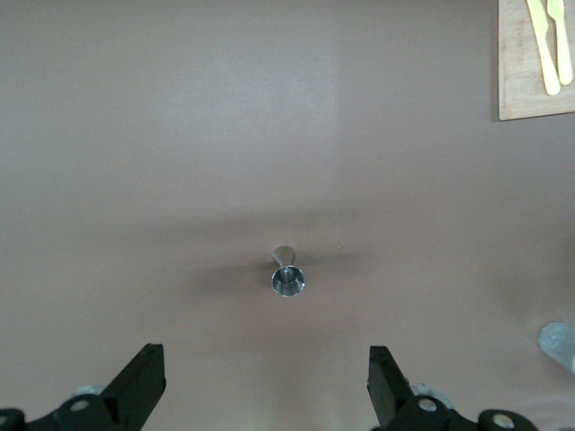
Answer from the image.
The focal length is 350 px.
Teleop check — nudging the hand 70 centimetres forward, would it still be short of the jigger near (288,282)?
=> No
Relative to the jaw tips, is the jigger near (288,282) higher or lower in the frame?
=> Higher
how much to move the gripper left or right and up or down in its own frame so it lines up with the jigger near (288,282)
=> Right 0.7 centimetres / down 6.2 centimetres
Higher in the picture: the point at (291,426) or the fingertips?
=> The fingertips
